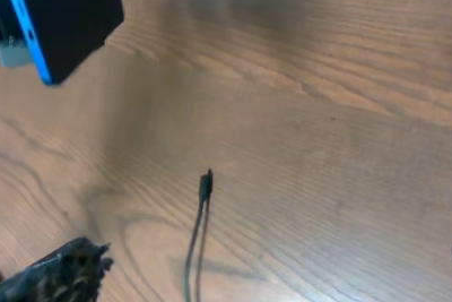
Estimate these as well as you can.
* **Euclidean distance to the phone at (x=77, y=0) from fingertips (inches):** 10.2
